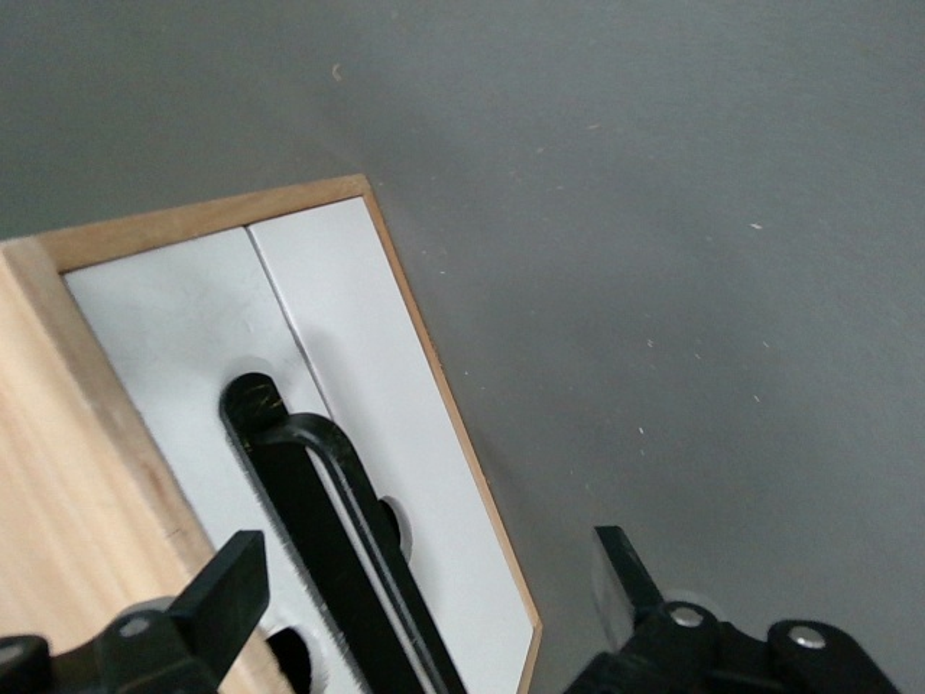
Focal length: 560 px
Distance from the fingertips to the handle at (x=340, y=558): three inches.
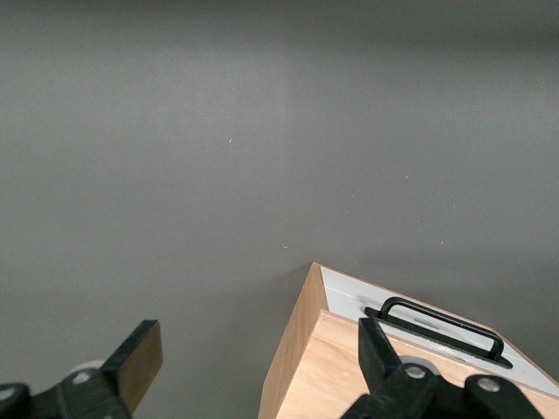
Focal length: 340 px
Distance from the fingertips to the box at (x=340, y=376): eleven inches.
